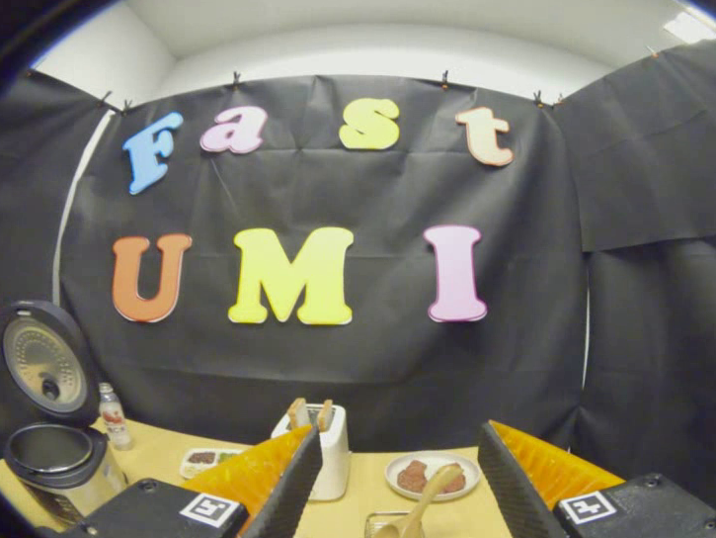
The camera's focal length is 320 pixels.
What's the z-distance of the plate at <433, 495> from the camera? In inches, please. 12 inches
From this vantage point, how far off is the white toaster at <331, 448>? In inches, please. 18 inches
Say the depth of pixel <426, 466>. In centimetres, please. 57 centimetres
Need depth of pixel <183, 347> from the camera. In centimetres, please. 82 centimetres
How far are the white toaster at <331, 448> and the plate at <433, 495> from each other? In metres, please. 0.22 metres
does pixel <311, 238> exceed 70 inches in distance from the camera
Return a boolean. false
